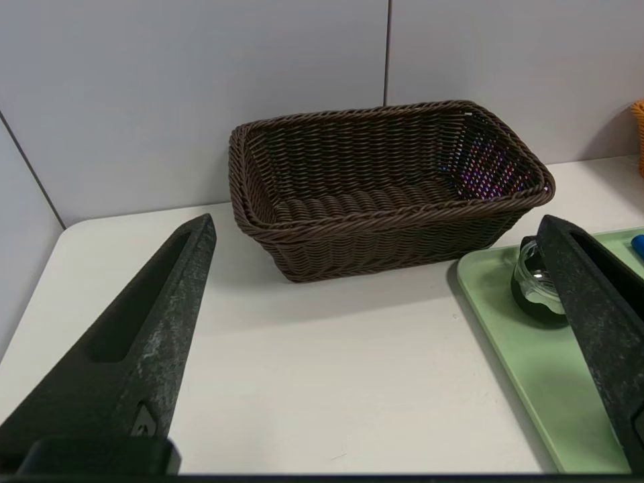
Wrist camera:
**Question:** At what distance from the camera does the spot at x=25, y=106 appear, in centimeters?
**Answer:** Somewhere near 44.1cm.

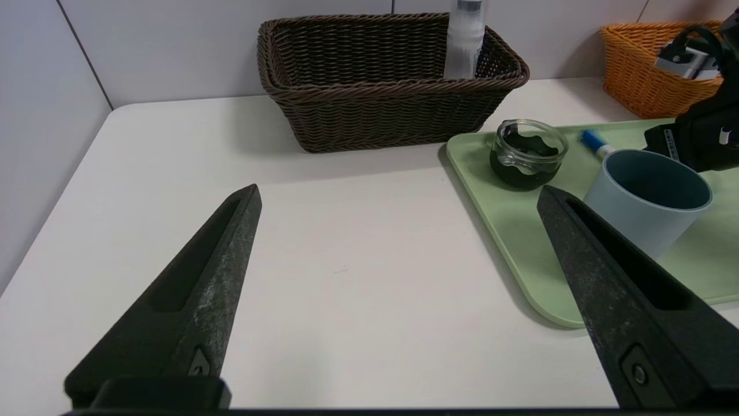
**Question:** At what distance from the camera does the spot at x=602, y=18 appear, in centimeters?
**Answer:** Somewhere near 56.7cm.

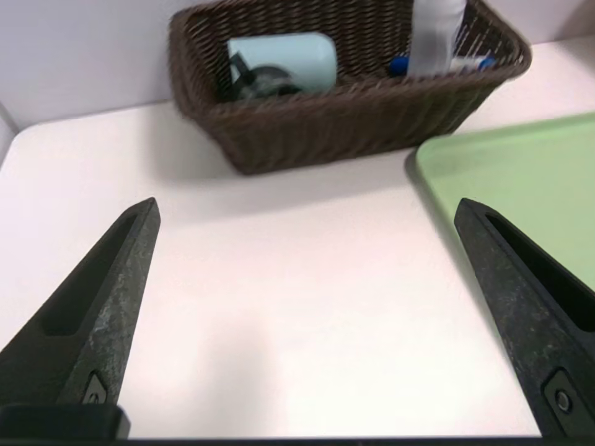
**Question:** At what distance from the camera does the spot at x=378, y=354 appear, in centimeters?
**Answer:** Somewhere near 27.5cm.

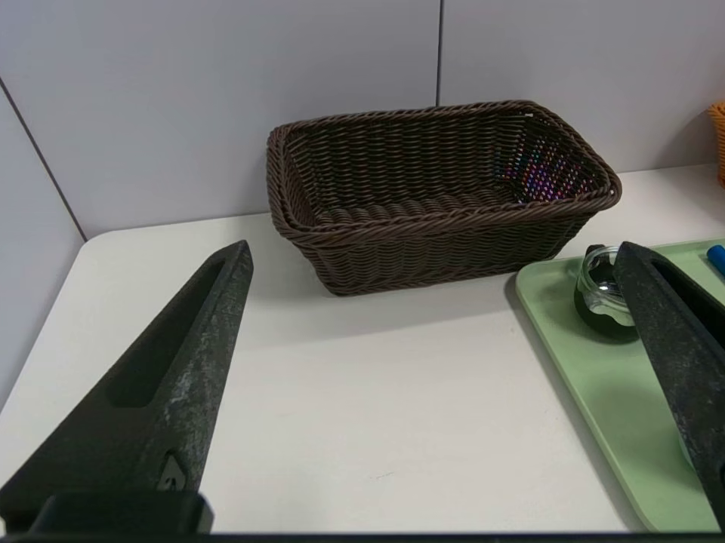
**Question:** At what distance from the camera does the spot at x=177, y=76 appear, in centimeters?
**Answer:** Somewhere near 46.2cm.

